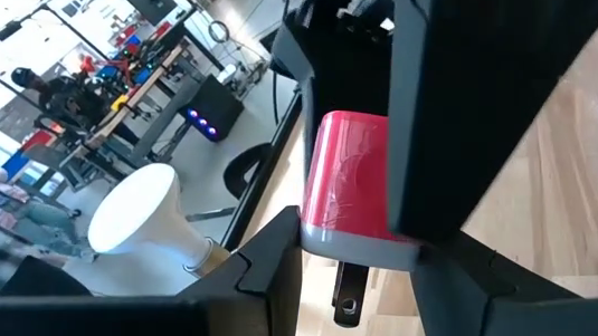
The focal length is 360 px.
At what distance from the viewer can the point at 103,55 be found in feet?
11.688

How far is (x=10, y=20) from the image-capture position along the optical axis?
346.5 centimetres

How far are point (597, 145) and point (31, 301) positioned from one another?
32.7 cm

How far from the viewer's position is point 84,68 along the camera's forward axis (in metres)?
3.467

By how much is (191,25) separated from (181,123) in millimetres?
1064

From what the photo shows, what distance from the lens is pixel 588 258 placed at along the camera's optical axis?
212 mm

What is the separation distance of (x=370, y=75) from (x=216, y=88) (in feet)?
11.752

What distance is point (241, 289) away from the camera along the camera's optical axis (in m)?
0.062

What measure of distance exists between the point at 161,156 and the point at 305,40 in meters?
3.756

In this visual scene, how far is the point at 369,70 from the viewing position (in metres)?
0.135

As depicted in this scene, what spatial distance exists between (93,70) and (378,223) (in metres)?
4.022

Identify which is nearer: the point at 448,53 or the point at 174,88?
the point at 448,53

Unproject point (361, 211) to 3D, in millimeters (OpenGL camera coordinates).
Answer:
(14, -10, -79)

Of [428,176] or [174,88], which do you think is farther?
[174,88]

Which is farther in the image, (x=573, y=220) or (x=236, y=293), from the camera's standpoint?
(x=573, y=220)

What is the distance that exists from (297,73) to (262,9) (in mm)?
4661

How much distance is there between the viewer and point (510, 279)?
0.204 feet

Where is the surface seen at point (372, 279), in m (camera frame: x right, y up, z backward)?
(0.064, -0.097, -0.311)

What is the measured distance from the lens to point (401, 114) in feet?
0.199

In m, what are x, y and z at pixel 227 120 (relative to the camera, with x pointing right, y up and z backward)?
(-0.692, 0.468, -3.570)

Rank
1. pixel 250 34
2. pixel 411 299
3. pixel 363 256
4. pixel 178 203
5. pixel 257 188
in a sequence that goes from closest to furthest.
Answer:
pixel 363 256 → pixel 411 299 → pixel 178 203 → pixel 257 188 → pixel 250 34

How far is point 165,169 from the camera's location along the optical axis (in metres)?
0.340

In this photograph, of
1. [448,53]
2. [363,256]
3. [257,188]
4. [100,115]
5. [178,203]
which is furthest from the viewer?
[100,115]
